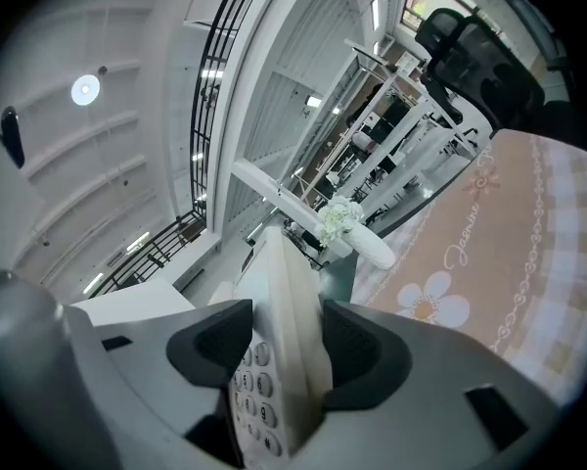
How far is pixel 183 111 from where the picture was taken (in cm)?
309.9

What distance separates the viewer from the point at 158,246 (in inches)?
129.78

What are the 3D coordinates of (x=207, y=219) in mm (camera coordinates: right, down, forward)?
(-2202, -377, 3432)

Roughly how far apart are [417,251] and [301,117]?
3546 millimetres

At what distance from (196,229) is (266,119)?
141.99 inches

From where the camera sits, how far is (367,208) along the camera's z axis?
1950mm

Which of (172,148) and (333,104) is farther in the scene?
(172,148)

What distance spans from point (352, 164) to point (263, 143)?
4.138 meters

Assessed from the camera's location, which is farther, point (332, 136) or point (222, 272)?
point (332, 136)

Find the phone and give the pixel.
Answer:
(275,303)

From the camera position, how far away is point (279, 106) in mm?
2220

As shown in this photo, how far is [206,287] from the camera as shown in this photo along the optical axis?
402.2 centimetres

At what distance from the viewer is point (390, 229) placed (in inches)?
67.06

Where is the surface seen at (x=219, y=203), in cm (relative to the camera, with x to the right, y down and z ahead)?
(-159.2, -67.9, 290.7)

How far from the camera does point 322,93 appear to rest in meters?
2.527

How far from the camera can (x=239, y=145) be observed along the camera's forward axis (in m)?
1.869

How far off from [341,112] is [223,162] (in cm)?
500.6

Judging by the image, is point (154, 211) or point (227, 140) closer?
point (227, 140)
